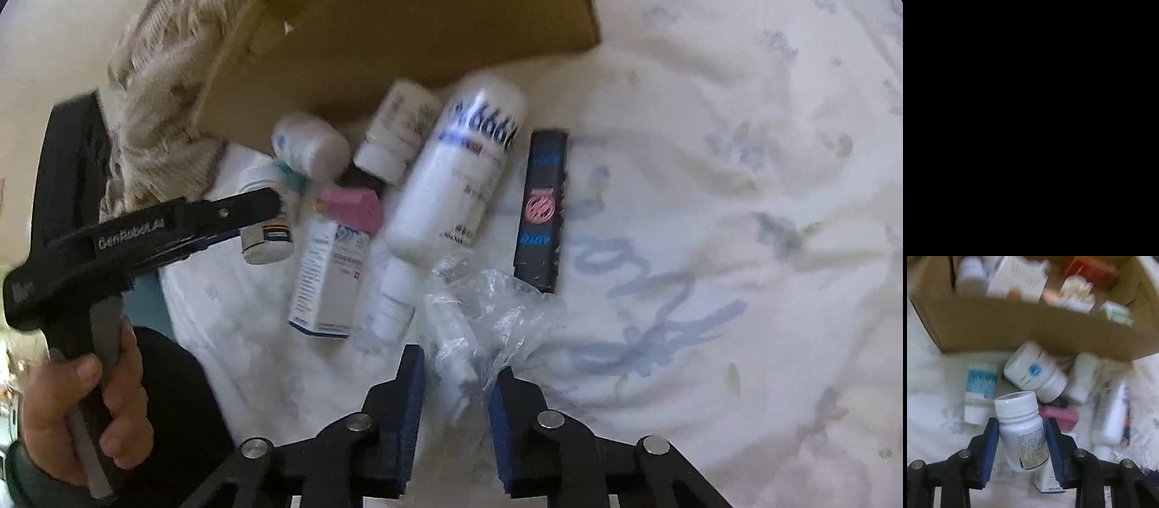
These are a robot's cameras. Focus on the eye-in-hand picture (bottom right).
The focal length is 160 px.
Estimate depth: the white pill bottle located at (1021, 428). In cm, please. 10 cm
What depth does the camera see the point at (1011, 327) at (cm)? 13 cm
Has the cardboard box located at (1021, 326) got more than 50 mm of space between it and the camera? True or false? true
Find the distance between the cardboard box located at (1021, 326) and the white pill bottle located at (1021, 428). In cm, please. 8 cm
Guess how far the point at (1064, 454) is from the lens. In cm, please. 8 cm
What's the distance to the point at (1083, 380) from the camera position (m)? 0.17 m
